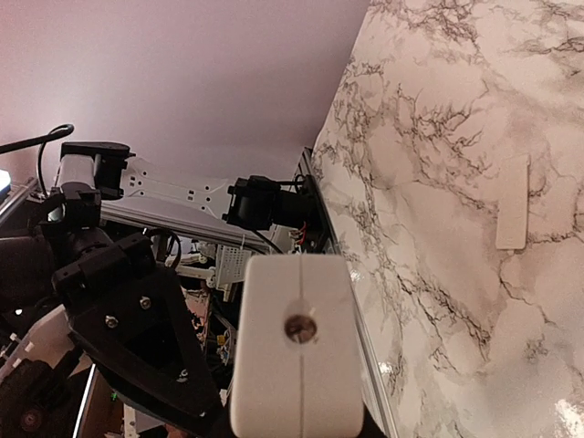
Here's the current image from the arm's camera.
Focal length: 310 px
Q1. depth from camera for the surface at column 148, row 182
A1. 480 mm

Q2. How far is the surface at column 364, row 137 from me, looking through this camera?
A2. 419 mm

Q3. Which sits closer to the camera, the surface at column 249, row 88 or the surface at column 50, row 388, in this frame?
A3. the surface at column 50, row 388

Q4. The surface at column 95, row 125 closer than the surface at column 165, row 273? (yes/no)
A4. no

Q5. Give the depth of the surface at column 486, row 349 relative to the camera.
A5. 162 mm

